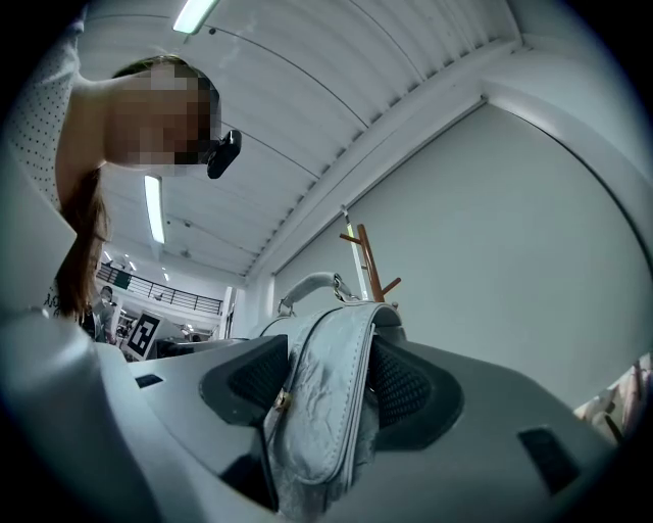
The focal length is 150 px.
Query: Depth reading at the point at 380,269, in meters? Number only.
Result: 1.06
Query: Depth reading at the point at 319,149, in meters? Number only.
Result: 1.32
Query: Depth reading at the point at 201,178, in meters? Number only.
Result: 1.33
Query: Depth reading at the point at 451,199, in meters? Number only.
Result: 0.77
Query: Depth reading at the point at 284,129, in meters? Number only.
Result: 1.12
